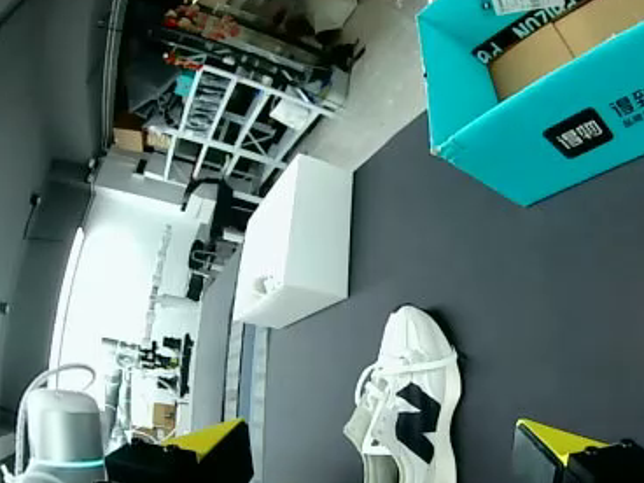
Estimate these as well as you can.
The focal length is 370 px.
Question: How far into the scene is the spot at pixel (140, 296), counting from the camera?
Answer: 4.05 m

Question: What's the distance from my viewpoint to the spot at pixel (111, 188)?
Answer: 4.38 m

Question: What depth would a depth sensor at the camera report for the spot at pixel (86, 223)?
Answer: 4.15 m

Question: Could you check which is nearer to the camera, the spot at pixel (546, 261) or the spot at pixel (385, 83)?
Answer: the spot at pixel (546, 261)

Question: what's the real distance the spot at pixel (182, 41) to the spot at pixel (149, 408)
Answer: 3.83 m

